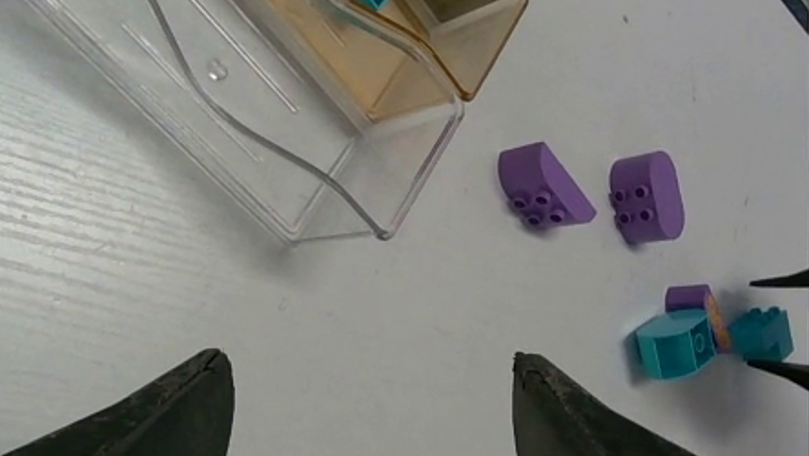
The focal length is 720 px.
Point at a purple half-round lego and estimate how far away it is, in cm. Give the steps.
Pixel: (542, 190)
Endpoints: (509, 150), (567, 225)
Size in pixels = √((567 - 509)² + (225 - 150)²) = 95 px
True size ≈ 5.7 cm
Depth = focal length · true size / size in pixels = 720 · 5.7 / 95 = 43.2 cm
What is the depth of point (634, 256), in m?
0.524
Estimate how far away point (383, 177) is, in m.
0.313
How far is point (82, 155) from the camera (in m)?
0.268
